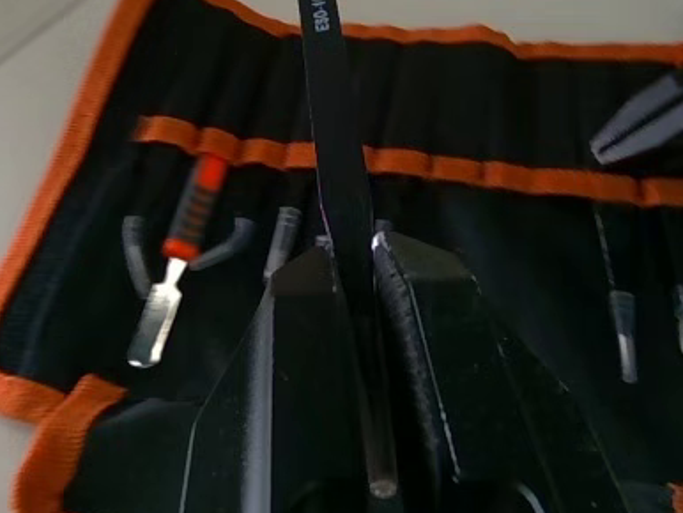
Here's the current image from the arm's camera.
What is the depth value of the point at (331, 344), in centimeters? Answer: 7.0 centimeters
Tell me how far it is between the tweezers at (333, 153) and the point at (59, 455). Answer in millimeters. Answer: 101 millimeters
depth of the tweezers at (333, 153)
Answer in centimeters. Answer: 10.9 centimeters
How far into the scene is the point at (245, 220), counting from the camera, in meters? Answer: 0.204 meters
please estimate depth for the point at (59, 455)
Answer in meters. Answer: 0.158 meters
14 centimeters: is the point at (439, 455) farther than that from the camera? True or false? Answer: false
